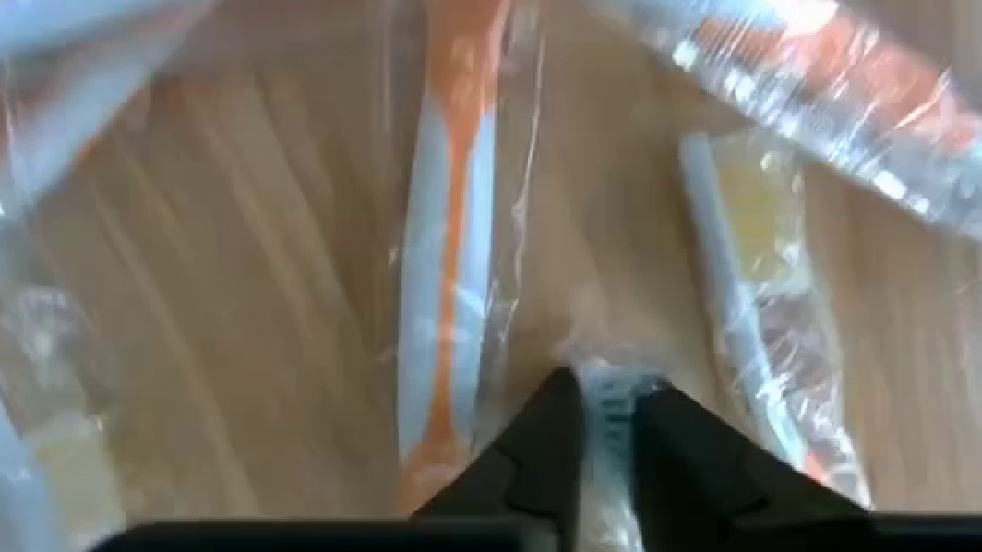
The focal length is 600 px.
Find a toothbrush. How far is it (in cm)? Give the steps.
Position in the image: (462, 237)
Edge pixels: (407, 227), (492, 235)
Size in the image = √((492 − 407)² + (235 − 227)²) = 85 px
Actual size ≈ 1.4 cm
Distance = focal length × actual size ÷ size in the image = 600 × 1.4 ÷ 85 = 9.9 cm
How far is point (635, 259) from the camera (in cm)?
10.5
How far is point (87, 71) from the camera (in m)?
0.083
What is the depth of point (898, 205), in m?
0.113
